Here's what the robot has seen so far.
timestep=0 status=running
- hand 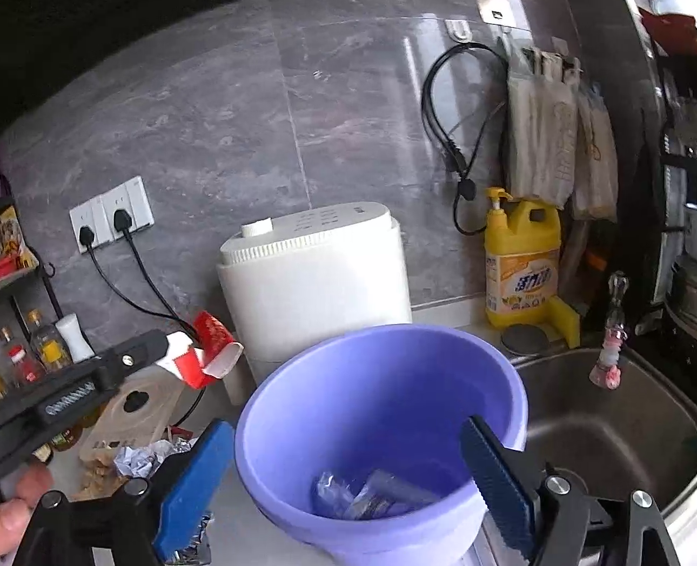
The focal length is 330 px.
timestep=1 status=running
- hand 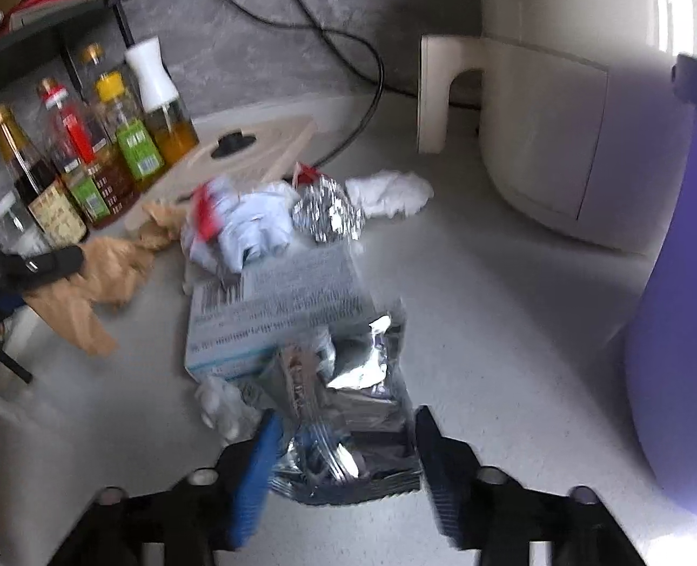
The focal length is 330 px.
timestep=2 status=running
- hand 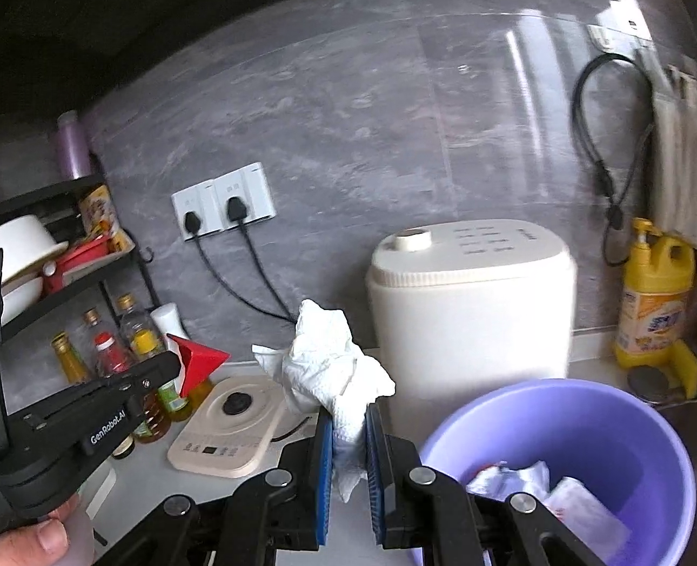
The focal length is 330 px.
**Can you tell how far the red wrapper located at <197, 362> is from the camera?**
196 millimeters

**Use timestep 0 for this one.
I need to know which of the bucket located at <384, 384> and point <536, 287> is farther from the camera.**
Point <536, 287>

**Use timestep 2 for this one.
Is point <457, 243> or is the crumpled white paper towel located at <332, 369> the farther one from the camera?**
Point <457, 243>

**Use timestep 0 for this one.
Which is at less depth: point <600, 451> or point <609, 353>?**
Point <609, 353>

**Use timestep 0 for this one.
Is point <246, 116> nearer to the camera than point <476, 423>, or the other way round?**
Point <476, 423>

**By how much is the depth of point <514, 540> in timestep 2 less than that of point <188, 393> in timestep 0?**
482 millimeters

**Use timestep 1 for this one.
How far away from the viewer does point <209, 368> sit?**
156 millimeters

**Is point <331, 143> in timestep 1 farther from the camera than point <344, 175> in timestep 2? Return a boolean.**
False

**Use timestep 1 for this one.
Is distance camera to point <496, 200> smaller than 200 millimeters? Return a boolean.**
False

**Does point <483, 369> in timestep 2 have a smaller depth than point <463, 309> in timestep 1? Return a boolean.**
False

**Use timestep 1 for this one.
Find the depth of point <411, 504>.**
117 millimeters

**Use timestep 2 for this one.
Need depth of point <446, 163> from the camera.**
420 millimeters

